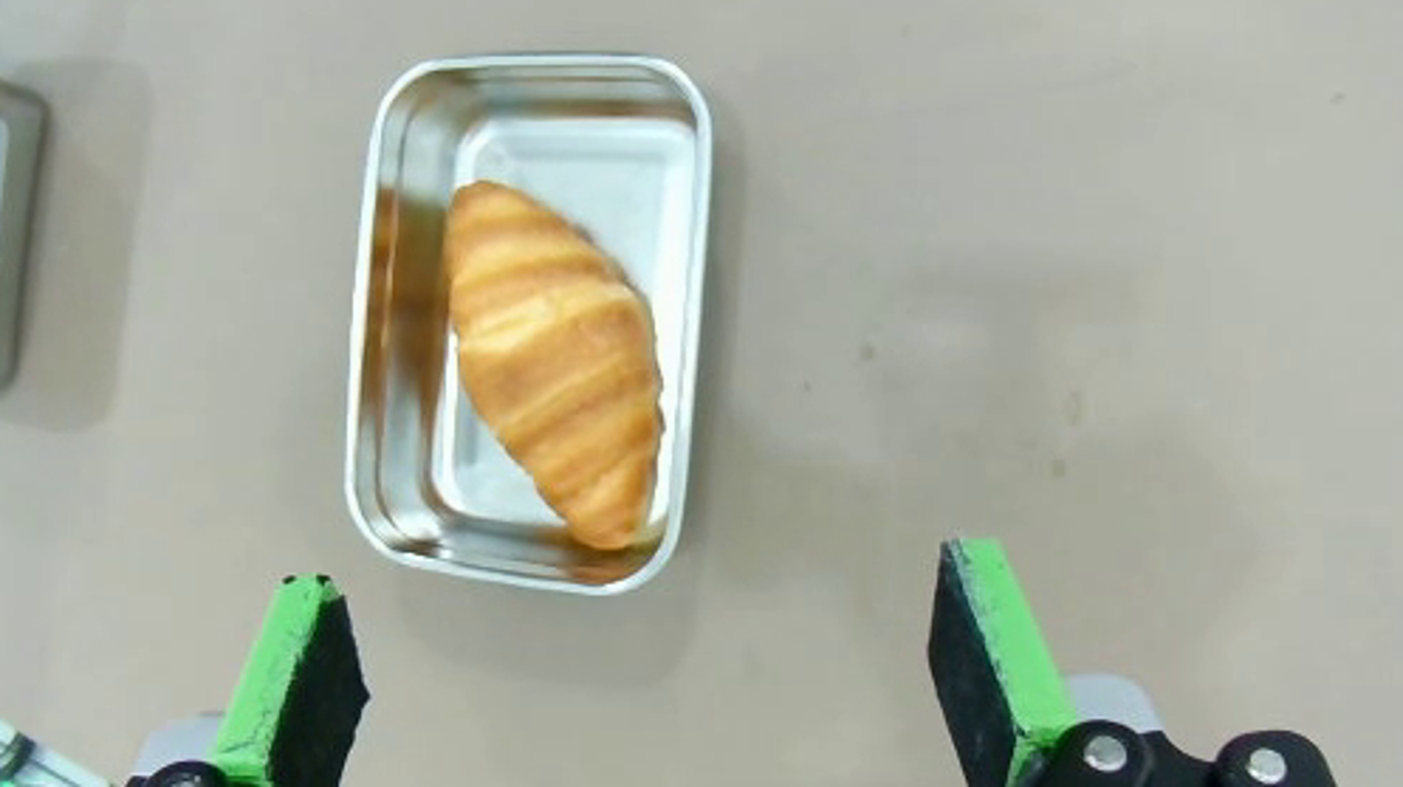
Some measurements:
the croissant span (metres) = 0.125
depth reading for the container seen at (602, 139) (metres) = 0.393
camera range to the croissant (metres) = 0.349
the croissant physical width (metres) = 0.068
